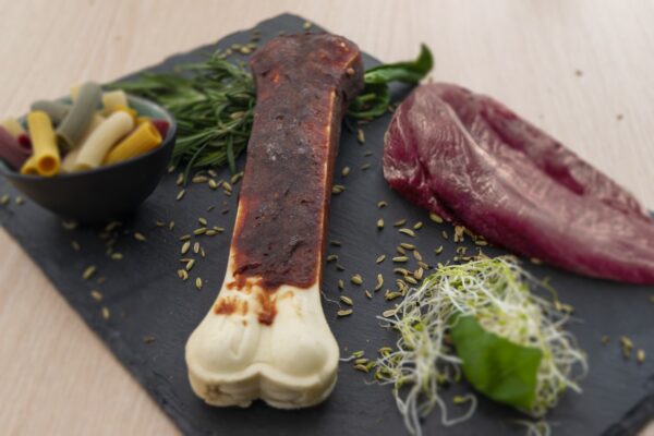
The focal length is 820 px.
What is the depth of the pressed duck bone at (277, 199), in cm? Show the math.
Edge pixels: (301, 33), (272, 407)
Real size ≈ 19.1 cm
Apparent size = √((301 - 272)² + (407 - 33)²) = 375 px
Distance from the camera = focal length · real size / apparent size = 820 · 19.1 / 375 = 41.8 cm
